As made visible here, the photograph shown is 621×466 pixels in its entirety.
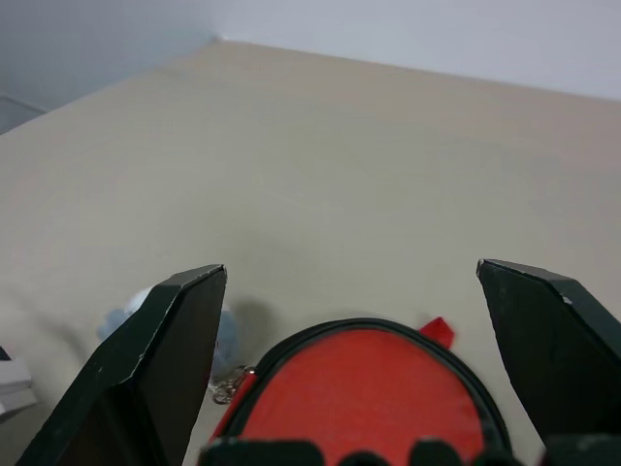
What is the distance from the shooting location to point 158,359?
0.207 feet

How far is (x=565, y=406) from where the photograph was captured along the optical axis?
67mm

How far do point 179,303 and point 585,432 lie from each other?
2.90 inches

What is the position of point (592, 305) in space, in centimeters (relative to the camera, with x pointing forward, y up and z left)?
(6.9, -1.3, -5.3)

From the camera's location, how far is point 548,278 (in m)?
0.077

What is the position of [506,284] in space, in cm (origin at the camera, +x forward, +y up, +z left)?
(8.9, -1.2, -4.7)

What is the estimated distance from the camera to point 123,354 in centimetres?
6.1

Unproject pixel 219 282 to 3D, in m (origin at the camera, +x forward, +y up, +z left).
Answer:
(0.098, -0.013, 0.022)

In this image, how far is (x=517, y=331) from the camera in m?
0.083

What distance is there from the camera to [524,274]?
0.083m

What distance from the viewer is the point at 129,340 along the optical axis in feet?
0.208

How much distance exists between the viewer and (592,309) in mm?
68

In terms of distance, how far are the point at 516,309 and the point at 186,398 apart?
0.236 ft

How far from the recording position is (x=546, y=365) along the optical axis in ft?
0.239
